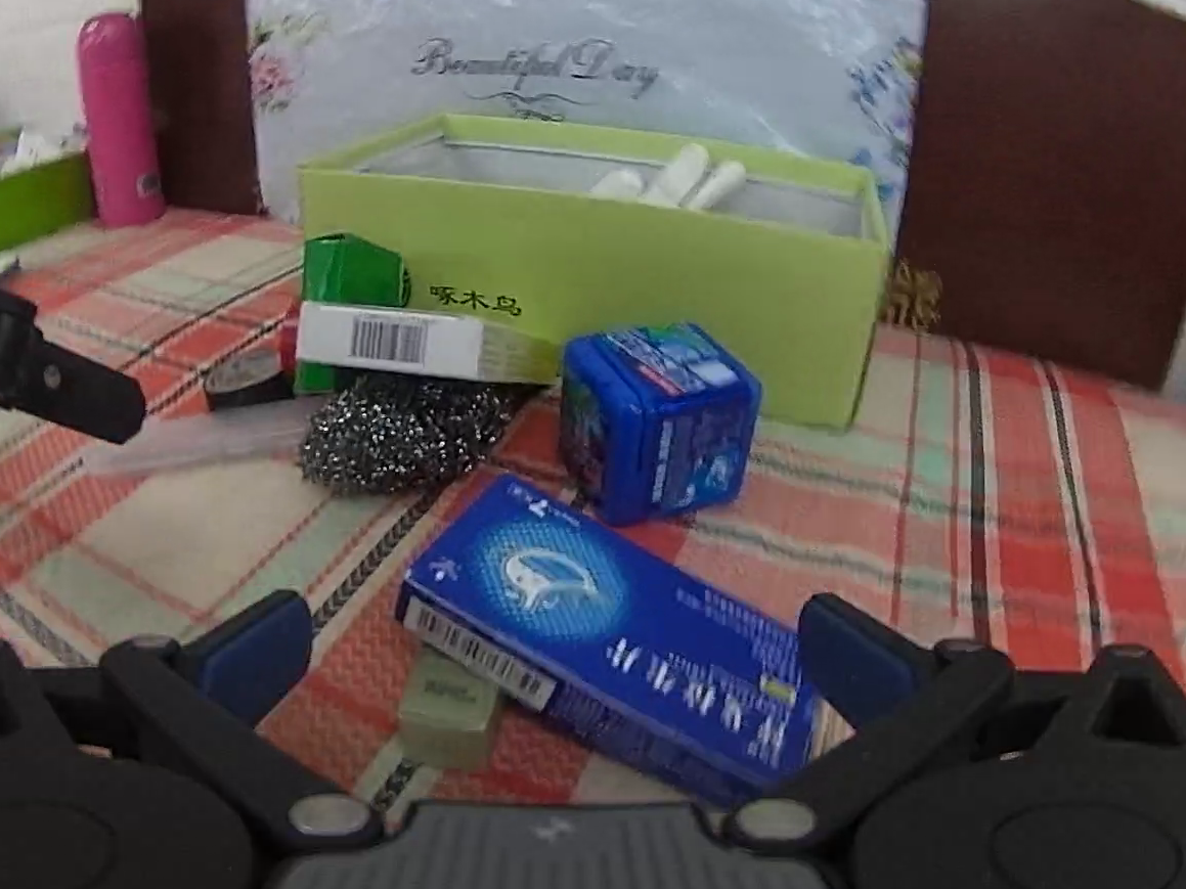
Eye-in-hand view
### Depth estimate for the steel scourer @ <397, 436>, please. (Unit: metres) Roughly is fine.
0.26 m

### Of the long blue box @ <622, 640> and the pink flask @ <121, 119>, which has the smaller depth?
the long blue box

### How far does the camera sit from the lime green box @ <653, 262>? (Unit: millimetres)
312 mm

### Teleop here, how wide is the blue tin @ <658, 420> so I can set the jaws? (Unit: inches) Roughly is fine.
3 in

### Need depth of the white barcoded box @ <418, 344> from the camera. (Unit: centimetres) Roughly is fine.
24 cm

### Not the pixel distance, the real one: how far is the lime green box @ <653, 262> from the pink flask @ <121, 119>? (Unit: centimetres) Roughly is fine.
51 cm

